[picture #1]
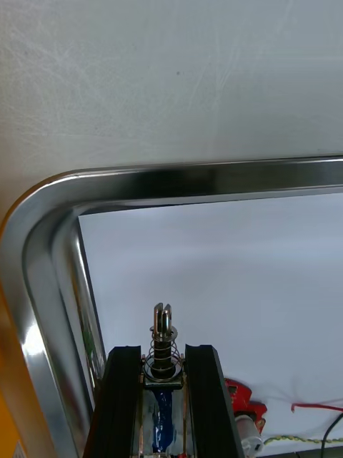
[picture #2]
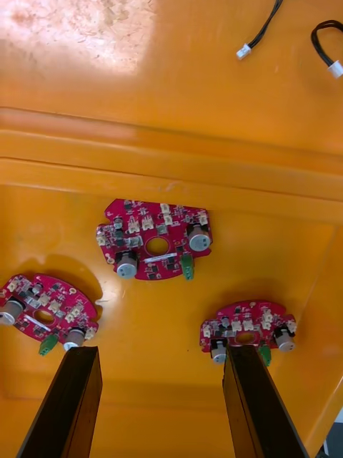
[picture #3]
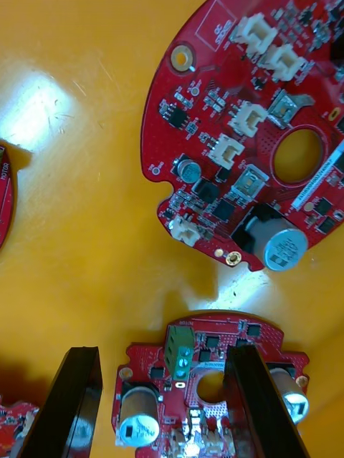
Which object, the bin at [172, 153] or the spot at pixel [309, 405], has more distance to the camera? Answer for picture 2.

Probably the spot at pixel [309, 405].

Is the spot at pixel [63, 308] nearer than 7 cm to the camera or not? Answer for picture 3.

No.

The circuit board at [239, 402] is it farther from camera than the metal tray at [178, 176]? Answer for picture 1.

Yes.

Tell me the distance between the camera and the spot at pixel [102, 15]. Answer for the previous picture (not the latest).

Approximately 17.8 cm.

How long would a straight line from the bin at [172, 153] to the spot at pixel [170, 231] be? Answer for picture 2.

Around 8.9 cm.

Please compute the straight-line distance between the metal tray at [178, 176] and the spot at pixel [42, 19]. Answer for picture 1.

It comes to 7.7 cm.

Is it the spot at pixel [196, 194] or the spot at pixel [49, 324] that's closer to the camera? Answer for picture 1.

It looks like the spot at pixel [196, 194] is nearer.

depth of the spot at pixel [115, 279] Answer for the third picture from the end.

I'd estimate 14.1 cm.

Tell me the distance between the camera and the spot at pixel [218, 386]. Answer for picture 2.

Approximately 31.6 cm.

